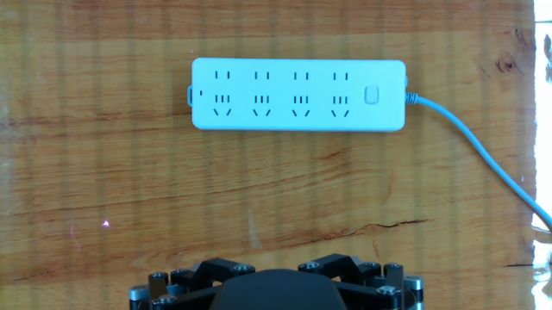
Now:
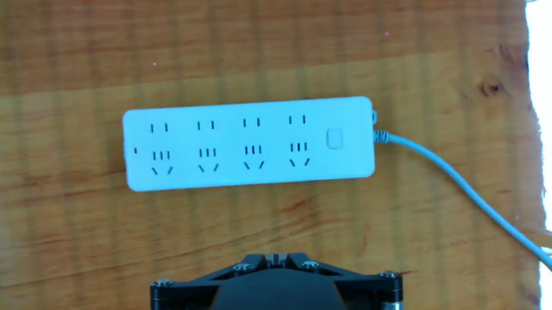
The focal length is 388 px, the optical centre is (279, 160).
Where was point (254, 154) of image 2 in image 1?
[301, 103]
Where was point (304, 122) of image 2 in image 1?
[346, 79]
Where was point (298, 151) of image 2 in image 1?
[340, 103]
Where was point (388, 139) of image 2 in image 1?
[417, 100]
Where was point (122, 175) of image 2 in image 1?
[183, 116]
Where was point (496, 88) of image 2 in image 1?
[510, 65]
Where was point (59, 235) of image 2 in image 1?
[123, 165]
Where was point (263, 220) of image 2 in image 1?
[302, 166]
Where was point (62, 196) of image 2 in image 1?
[129, 132]
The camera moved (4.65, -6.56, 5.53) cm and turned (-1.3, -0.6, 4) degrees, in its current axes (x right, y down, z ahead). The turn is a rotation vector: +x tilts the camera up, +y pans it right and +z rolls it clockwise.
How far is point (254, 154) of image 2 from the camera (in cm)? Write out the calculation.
Same point in image 1: (301, 103)
Lens distortion: small
Corrected for the turn = (301, 103) rotated by (1.3, 0.6, -4) degrees = (301, 92)
Shift in y = 92 - 154 = -62 px
Pixels from centre = 92 - 160 = -68 px
Depth = (focal length · move down - pixels from centre · move ahead) / shift = (388 · (-6.56) - (-68) · 5.53) / (-62) = (-2545.28 - (-376.04)) / (-62) = -2169.24 / (-62) = 35.0 cm
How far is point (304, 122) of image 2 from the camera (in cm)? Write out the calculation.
Same point in image 1: (346, 79)
Lens distortion: small
Corrected for the turn = (346, 79) rotated by (1.3, 0.6, -4) degrees = (344, 65)
Shift in y = 65 - 122 = -57 px
Pixels from centre = 65 - 160 = -95 px
Depth = (focal length · move down - pixels from centre · move ahead) / shift = (388 · (-6.56) - (-95) · 5.53) / (-57) = (-2545.28 - (-525.35)) / (-57) = -2019.93 / (-57) = 35.4 cm
